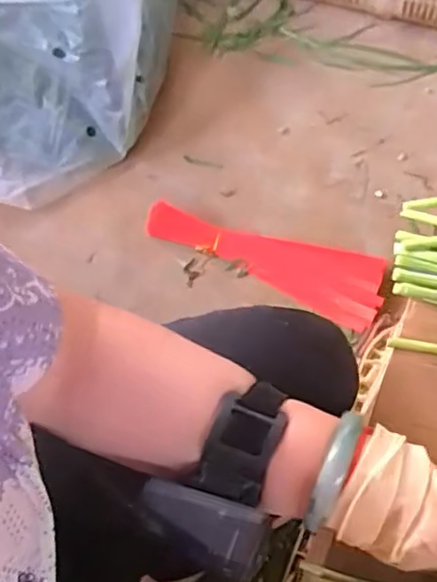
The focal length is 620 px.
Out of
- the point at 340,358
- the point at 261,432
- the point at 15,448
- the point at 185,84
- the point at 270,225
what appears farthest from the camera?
the point at 185,84

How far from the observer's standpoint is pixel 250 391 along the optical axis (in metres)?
0.337

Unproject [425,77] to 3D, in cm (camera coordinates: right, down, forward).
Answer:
(33.9, -34.1, 102.7)

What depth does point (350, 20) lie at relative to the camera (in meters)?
1.092

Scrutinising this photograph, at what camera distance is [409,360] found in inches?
17.16

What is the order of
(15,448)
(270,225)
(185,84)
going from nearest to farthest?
(15,448)
(270,225)
(185,84)

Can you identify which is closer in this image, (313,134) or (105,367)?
(105,367)

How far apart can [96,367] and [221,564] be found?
12.2 cm

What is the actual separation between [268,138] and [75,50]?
30.3 centimetres

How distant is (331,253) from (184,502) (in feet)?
2.012

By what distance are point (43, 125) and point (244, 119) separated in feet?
1.010

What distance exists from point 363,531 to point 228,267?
63.5 centimetres

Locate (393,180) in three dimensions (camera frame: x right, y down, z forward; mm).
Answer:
(268, -165, 952)

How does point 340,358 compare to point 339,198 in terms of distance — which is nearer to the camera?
point 340,358

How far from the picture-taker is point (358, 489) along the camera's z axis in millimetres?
299

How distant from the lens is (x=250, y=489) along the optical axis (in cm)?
32.0

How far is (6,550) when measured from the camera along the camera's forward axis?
10.17 inches

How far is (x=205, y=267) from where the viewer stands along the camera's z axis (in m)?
0.929

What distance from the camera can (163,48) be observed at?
1080 mm

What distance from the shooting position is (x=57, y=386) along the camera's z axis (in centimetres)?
33.3

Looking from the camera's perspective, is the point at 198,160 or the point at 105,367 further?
the point at 198,160

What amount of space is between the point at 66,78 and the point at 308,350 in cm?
70.5

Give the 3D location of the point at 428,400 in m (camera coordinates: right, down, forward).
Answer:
(0.148, 0.078, 0.420)
